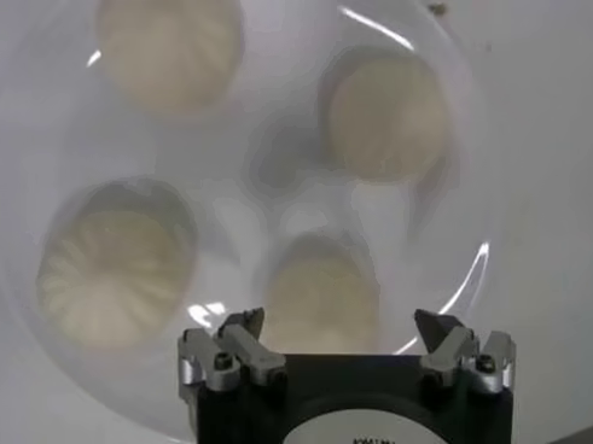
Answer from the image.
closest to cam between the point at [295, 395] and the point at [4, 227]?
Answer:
That would be the point at [295, 395].
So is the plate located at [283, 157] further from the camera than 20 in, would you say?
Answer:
No.
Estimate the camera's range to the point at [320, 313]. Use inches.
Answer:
10.8 in.
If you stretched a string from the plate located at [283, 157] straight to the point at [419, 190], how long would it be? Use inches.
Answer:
3.9 in
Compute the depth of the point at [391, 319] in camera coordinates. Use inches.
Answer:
Around 11.0 in.
